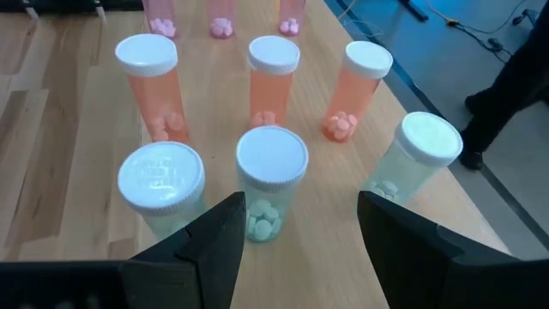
Splitting the image down the middle and listing items per half, on which half's list, left or right, does the white cap @ column 146, row 51 not appear? -> right
Is the white cap @ column 146, row 51 the wrong answer to 'which is more to the right in this image, the white cap @ column 146, row 51 or the orange bottle @ column 366, row 63?' -> yes
